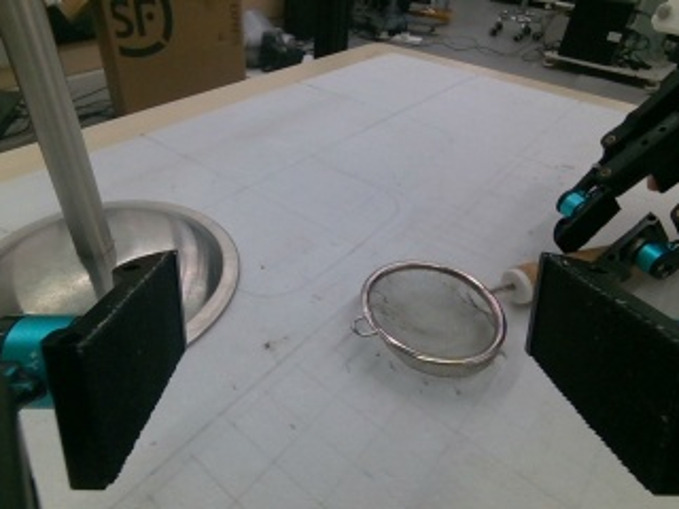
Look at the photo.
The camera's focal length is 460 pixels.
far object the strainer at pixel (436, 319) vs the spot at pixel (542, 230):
the spot at pixel (542, 230)
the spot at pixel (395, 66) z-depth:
591 mm
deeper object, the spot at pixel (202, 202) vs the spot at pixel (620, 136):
the spot at pixel (202, 202)
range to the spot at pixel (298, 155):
378 mm
